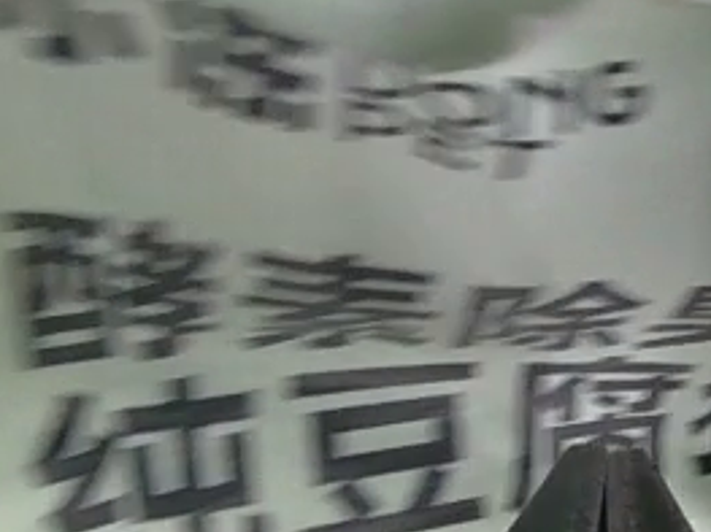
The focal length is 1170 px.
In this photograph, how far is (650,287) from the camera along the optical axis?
15.8cm

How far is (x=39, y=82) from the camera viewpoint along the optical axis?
0.14m

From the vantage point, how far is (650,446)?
0.572ft

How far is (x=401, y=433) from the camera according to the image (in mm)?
167

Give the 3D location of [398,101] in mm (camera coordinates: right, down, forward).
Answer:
(6, -20, 144)

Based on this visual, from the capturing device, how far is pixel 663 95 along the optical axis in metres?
0.15

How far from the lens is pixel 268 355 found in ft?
0.52

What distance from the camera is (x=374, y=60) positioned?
0.14m

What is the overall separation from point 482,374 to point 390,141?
3.8 centimetres

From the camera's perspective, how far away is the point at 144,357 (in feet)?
0.52

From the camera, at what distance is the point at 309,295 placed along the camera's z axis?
0.509ft

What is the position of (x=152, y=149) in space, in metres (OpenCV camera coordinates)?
(-0.022, -0.013, 0.144)

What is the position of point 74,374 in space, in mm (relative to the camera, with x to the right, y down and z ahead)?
(-34, 14, 158)
